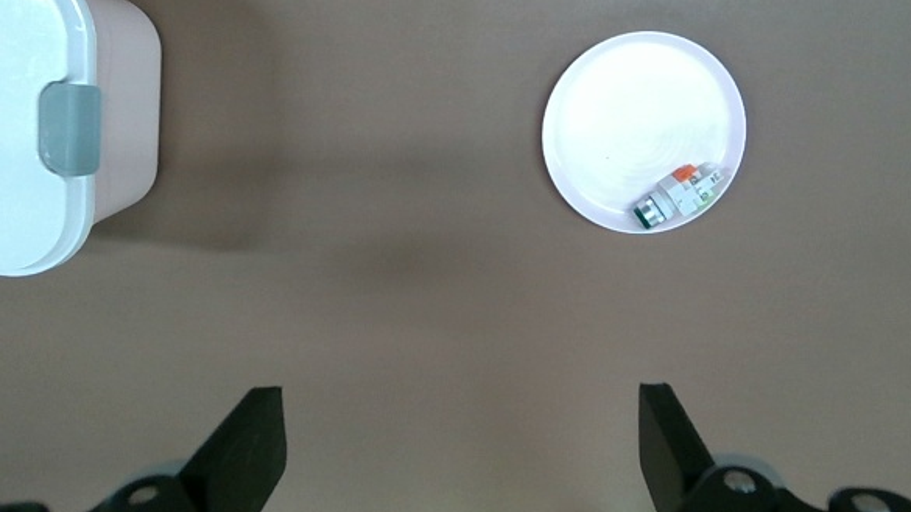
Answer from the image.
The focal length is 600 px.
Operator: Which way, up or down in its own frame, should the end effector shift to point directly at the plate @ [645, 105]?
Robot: up
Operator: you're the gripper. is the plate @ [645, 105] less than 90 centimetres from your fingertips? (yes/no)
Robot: yes
